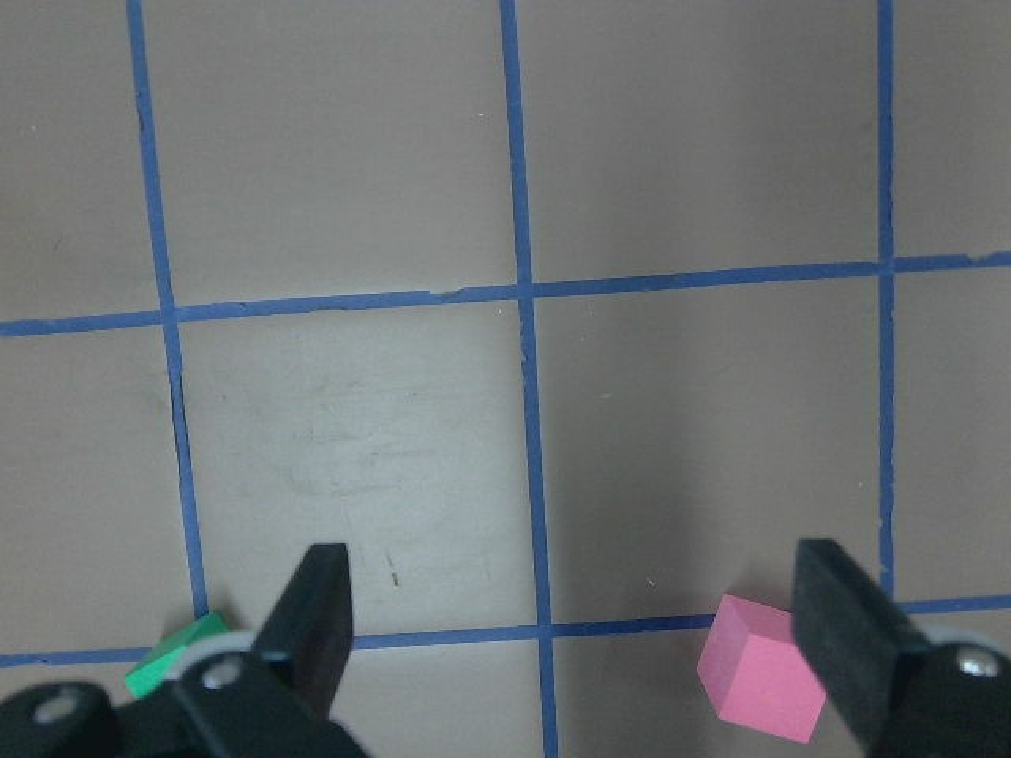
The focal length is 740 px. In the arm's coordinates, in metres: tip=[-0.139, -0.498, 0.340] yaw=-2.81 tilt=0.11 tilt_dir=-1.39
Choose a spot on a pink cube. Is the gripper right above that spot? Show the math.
Pink cube: pixel (763, 687)
Going straight down, the gripper lands at: (539, 387)
Offset right in the picture ≈ 0.135 m
Offset up in the picture ≈ -0.182 m
Picture right, in the arm's axes = (cos(yaw), sin(yaw)) = (cos(-2.81), sin(-2.81)) = (-0.946, -0.326)
Picture up, in the arm's axes = (-sin(yaw), cos(yaw)) = (0.326, -0.946)
Move = offset right × picture right + offset up × picture up = 0.135 × (-0.946, -0.326) + (-0.182) × (0.326, -0.946) = (-0.187, 0.128) m
Target = tip + move = (-0.139, -0.498) + (-0.187, 0.128) = (-0.326, -0.370) m
Length of the move = √((-0.187)² + 0.128²) = 0.227 m
Lined up (within 0.02 m)? 0.227 ≥ 0.02, so no
